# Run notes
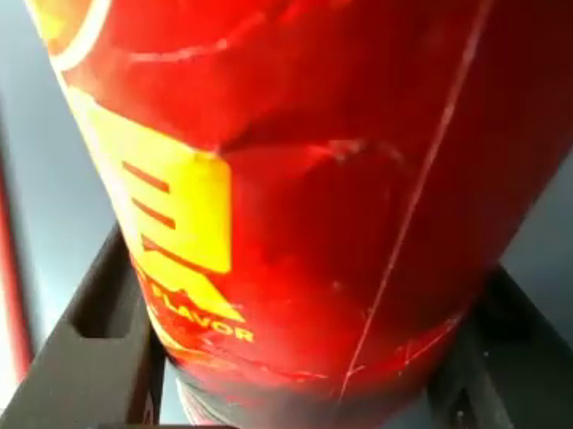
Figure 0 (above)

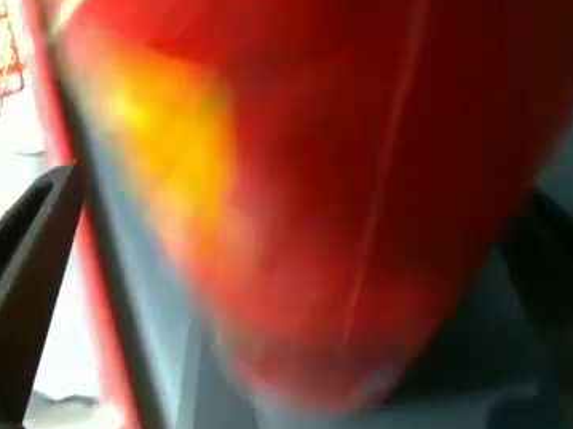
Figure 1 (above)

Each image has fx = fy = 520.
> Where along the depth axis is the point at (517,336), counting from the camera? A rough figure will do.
171 millimeters
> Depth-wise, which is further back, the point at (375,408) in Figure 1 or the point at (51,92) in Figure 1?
the point at (51,92) in Figure 1
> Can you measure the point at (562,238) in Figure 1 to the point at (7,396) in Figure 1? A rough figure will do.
101 millimeters
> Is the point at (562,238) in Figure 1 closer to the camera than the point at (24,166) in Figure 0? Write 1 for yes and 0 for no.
1
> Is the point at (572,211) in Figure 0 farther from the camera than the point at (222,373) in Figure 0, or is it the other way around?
the point at (572,211) in Figure 0
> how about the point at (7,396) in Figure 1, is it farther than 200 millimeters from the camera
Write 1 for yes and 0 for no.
0
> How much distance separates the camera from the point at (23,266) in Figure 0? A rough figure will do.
237 millimeters
